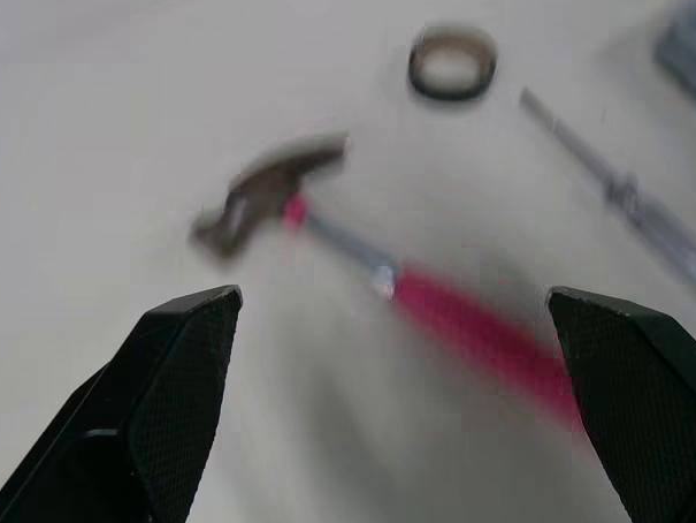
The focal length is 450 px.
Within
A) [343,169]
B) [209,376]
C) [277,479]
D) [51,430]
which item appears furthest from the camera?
[343,169]

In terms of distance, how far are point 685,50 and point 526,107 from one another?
0.250 feet

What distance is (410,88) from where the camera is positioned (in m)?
0.224

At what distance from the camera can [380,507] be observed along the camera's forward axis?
0.147 meters

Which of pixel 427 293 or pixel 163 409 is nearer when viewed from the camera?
pixel 163 409

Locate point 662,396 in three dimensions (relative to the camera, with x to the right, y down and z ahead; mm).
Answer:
(45, 19, 64)

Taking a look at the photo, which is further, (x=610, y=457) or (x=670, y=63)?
(x=670, y=63)

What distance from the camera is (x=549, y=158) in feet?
0.666

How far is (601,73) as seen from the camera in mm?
221

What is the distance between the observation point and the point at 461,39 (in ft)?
0.771

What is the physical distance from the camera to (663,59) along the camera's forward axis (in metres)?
0.215

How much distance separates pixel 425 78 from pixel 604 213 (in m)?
0.105

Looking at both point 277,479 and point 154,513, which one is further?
point 277,479

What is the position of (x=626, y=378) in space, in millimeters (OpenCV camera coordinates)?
(45, 19, 72)

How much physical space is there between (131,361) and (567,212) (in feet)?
0.591

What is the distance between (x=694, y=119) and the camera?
0.207 m

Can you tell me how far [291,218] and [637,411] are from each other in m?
0.145

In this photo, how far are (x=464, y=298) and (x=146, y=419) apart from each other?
0.393ft

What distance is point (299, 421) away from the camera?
0.159m

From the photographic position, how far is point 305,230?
0.190 m

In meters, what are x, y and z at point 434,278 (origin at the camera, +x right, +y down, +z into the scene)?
(0.034, 0.006, 0.179)

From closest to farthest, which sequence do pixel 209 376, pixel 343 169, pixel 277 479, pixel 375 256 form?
pixel 209 376 < pixel 277 479 < pixel 375 256 < pixel 343 169
